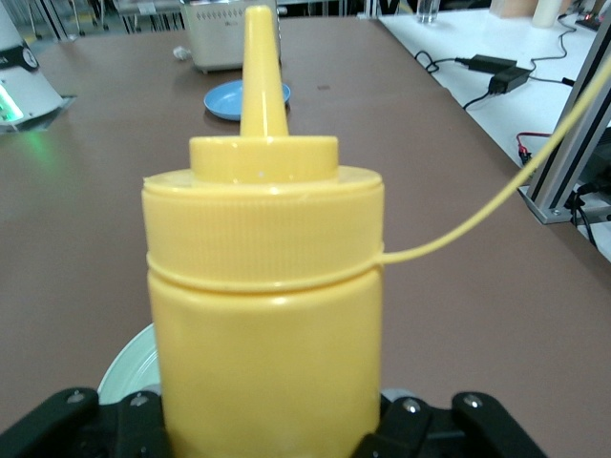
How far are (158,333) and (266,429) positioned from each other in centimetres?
3.0

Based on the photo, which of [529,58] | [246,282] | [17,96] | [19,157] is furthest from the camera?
[529,58]

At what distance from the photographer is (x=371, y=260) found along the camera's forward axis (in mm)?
80

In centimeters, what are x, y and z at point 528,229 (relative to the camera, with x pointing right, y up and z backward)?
(31.1, 0.2, -51.7)

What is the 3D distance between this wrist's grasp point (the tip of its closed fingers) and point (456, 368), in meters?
0.28

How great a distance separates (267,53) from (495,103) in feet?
2.89

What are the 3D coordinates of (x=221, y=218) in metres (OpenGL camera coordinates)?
(-0.015, 0.002, -0.065)

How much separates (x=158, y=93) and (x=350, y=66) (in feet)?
1.69

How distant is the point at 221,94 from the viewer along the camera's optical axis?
34.85 inches

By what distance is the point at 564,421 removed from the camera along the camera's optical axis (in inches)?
13.10

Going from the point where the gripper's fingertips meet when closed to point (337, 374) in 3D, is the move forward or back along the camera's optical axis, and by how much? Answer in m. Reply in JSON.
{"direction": "back", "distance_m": 0.088}

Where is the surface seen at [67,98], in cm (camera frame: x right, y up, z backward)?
(-62.3, 34.2, -94.7)

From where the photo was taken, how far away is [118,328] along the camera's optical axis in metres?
0.43

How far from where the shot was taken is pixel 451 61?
1.01m

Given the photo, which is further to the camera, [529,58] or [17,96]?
[529,58]

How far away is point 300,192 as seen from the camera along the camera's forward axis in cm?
6.7

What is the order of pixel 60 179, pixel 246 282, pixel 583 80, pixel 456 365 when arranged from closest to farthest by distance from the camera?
pixel 246 282
pixel 456 365
pixel 583 80
pixel 60 179

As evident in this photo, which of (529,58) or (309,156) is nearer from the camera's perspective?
(309,156)

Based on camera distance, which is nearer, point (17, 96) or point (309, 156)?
point (309, 156)

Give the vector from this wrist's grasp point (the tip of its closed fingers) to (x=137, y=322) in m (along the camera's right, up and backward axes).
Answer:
(-0.189, -0.049, -0.268)

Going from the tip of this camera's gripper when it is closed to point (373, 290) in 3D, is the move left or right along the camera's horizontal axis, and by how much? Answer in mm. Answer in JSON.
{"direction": "right", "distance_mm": 25}

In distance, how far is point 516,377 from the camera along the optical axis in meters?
0.36

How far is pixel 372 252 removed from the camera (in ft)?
0.26

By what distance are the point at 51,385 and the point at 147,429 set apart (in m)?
0.38

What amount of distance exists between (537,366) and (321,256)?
40.1 cm

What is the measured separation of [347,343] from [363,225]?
2.4 cm

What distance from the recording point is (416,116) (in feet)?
2.56
